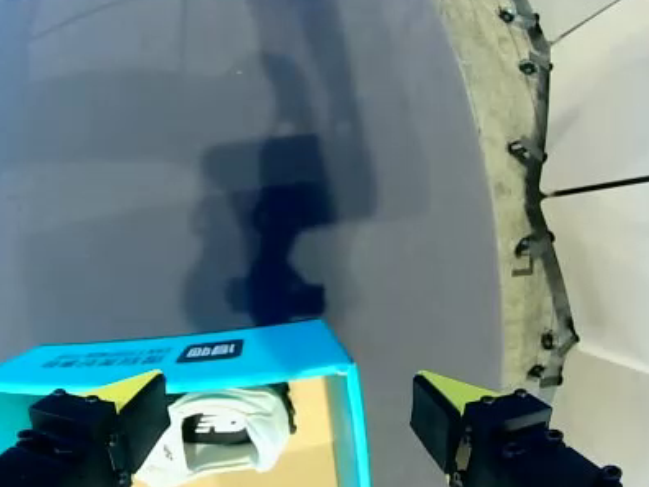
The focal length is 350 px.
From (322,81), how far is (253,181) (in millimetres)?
143

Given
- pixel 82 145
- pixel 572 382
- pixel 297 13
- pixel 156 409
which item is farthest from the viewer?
pixel 572 382

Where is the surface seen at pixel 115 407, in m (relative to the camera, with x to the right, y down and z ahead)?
(-0.053, 0.043, 0.071)

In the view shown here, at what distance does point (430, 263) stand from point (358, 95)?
0.210 meters

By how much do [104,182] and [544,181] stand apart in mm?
1406

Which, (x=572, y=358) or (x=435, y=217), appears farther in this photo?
(x=572, y=358)

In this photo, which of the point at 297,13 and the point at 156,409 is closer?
the point at 156,409

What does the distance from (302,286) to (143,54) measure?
0.339 metres

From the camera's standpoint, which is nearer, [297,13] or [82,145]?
[82,145]

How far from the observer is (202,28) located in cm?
34.7

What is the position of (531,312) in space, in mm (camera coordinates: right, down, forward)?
(920, 297, 1311)

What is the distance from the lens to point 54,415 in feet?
0.186

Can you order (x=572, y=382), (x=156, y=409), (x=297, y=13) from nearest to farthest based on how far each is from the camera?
(x=156, y=409) < (x=297, y=13) < (x=572, y=382)

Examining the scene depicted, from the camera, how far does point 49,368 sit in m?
0.234

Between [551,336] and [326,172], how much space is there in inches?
58.03

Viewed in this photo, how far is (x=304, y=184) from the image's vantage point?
365 mm

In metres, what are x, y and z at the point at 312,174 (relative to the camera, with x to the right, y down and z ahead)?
(-0.013, -0.074, 0.367)

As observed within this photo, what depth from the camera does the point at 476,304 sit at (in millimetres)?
398

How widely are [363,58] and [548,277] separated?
55.13 inches

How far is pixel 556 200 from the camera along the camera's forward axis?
108.7cm

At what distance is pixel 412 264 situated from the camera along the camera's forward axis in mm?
384

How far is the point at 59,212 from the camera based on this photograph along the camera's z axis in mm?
319

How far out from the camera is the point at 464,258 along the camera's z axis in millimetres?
396
